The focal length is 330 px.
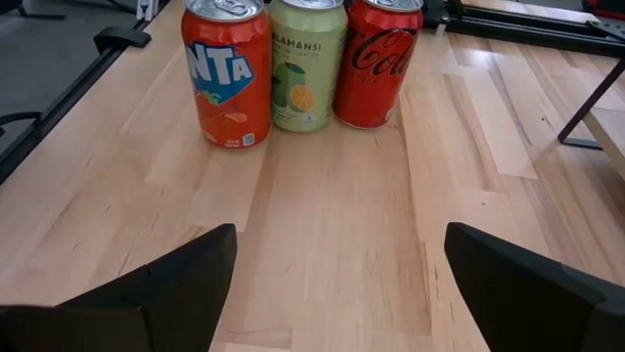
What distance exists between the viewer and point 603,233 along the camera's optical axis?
29.4cm

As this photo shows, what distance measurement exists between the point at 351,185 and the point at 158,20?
0.368 m

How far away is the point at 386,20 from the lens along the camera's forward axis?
264 mm

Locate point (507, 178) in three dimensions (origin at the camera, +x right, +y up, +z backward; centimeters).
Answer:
(19.5, -0.3, -32.7)

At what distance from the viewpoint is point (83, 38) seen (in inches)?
75.95

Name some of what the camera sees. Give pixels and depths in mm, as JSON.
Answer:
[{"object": "green calamansi can", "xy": [308, 59], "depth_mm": 271}, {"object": "Coca-Cola", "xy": [377, 58], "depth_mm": 285}, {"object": "orange Fanta", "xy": [227, 69], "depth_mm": 240}]

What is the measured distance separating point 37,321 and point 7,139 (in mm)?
345

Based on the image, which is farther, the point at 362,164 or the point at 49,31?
the point at 49,31

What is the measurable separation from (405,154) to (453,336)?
0.567ft

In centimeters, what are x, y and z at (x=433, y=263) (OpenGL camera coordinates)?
(9.4, -6.8, -25.6)

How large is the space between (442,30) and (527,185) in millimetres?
303

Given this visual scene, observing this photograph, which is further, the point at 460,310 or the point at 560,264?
the point at 460,310

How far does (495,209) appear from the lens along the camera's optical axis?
0.983 ft

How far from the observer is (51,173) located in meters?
0.273

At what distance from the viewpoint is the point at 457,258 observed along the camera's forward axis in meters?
0.098

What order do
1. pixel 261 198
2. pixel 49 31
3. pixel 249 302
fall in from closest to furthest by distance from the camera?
1. pixel 249 302
2. pixel 261 198
3. pixel 49 31

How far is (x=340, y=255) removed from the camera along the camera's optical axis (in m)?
0.253

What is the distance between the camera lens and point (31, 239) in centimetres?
23.4
